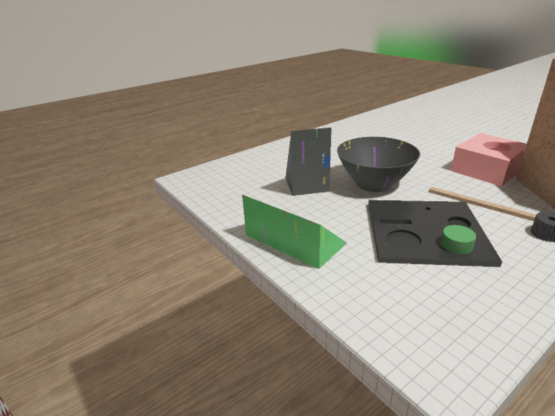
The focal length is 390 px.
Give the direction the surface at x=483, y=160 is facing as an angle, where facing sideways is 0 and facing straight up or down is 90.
0°
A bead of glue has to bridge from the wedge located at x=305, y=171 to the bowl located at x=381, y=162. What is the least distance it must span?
1.4 cm
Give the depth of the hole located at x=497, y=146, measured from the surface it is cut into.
0.9 cm
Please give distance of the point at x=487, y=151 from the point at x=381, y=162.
15.2 cm
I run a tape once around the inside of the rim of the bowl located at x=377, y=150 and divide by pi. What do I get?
11.3 cm
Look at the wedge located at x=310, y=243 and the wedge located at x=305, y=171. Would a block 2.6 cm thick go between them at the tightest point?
yep
